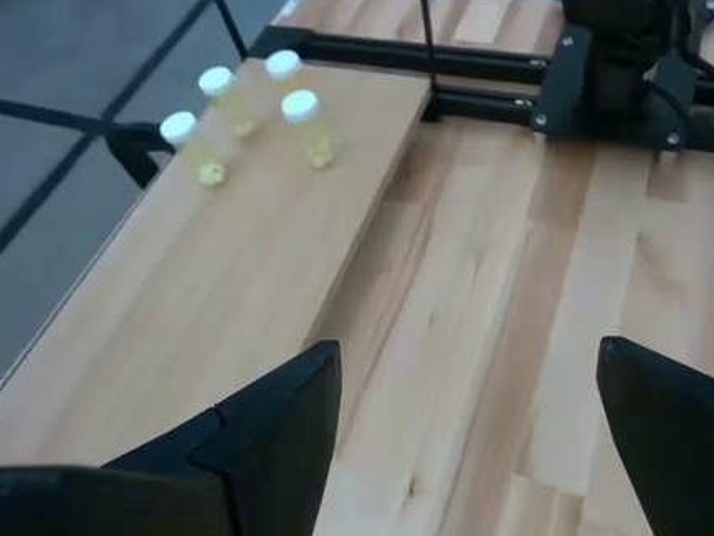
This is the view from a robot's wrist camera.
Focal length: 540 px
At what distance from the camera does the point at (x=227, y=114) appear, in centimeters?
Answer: Its depth is about 46.6 centimeters.
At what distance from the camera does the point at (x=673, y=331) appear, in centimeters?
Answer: Its depth is about 34.3 centimeters.
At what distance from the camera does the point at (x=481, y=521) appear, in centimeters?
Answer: Its depth is about 31.5 centimeters.
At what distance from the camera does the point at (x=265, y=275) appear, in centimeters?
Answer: Its depth is about 39.8 centimeters.
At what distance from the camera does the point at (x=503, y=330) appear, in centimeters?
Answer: Its depth is about 37.6 centimeters.
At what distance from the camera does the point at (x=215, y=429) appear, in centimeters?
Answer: Its depth is about 7.0 centimeters.
